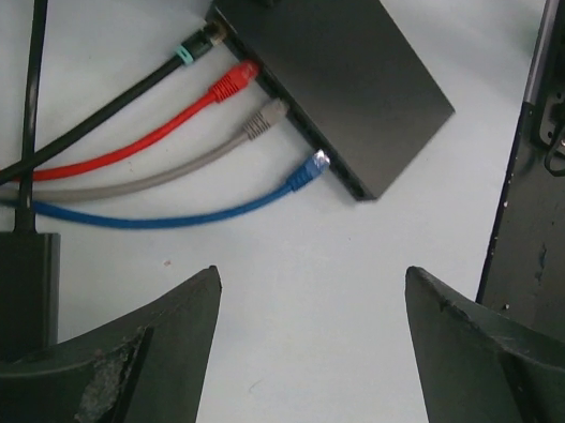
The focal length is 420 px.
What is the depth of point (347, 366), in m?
0.300
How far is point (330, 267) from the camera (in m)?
0.296
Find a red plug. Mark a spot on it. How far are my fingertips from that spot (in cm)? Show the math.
Where the fingertips would meet: at (311, 270), depth ≈ 14.9 cm
Red plug: at (246, 71), depth ≈ 25.6 cm
Forward = object depth − fingertip depth = 25.6 − 14.9 = 10.7 cm
Right of the fingertips ≈ -4.2 cm
Down from the fingertips ≈ -11.0 cm
Total distance = √(forward² + right² + down²) = √(10.7² + (-4.2)² + (-11.0)²) = 15.9 cm
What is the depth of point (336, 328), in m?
0.297
